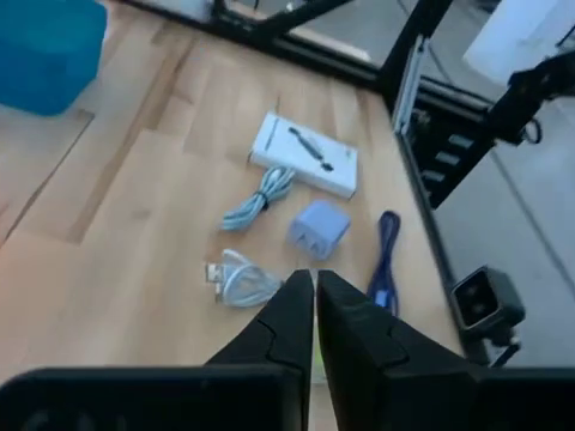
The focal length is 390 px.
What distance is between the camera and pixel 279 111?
508 mm

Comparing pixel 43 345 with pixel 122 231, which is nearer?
pixel 43 345

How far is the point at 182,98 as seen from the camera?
0.448 meters

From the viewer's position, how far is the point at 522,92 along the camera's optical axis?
65.6 cm

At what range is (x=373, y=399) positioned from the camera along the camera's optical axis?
6.1cm

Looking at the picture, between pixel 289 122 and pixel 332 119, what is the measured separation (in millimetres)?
100

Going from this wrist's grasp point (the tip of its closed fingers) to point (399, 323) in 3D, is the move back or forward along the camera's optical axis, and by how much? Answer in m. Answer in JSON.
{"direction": "back", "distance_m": 0.037}

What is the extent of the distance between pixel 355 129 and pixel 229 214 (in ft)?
0.928

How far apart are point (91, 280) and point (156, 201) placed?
0.091 m

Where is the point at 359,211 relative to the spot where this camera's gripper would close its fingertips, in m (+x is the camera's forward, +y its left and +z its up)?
(0.313, -0.070, 0.025)

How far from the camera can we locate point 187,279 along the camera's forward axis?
29.0cm

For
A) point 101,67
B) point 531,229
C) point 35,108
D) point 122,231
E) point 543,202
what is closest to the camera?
point 122,231

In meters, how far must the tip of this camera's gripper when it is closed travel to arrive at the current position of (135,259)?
0.214

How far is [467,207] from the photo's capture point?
218.2cm

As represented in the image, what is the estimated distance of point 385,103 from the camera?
0.650 meters

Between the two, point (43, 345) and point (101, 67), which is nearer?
point (43, 345)

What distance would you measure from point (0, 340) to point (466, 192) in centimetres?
241.7

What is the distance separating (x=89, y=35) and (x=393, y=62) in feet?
1.450

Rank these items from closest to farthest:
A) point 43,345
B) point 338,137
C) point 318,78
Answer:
point 43,345 → point 338,137 → point 318,78

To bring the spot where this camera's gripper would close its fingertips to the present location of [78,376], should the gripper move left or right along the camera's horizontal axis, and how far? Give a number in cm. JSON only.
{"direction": "left", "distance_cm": 2.6}

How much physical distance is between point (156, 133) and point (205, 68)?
171 millimetres

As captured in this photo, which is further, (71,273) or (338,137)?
(338,137)

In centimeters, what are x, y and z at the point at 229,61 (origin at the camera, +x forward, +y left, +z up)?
(55.5, 8.4, 22.0)

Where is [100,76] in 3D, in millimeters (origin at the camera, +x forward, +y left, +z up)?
(421, 206, 153)

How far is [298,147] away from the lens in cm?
44.0

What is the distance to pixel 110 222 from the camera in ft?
0.984

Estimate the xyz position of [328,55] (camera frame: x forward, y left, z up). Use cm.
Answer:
(65.1, -6.9, 26.8)
